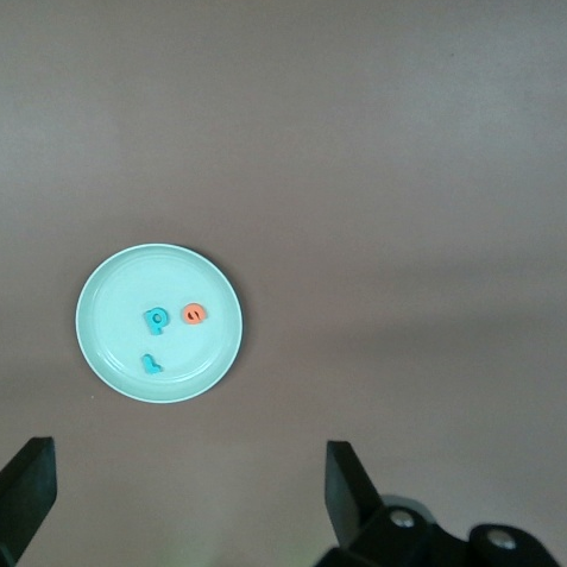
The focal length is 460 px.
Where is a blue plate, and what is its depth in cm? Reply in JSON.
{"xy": [159, 320], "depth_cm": 56.7}
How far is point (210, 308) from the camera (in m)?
0.562
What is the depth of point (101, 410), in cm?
60.3
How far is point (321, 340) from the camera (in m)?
0.575
